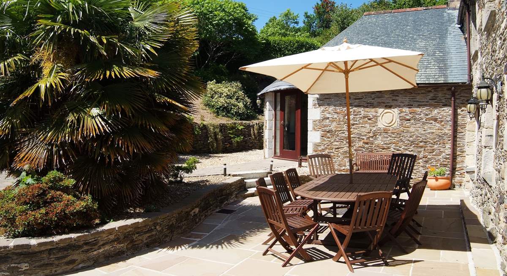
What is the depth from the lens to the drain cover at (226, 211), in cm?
681.2
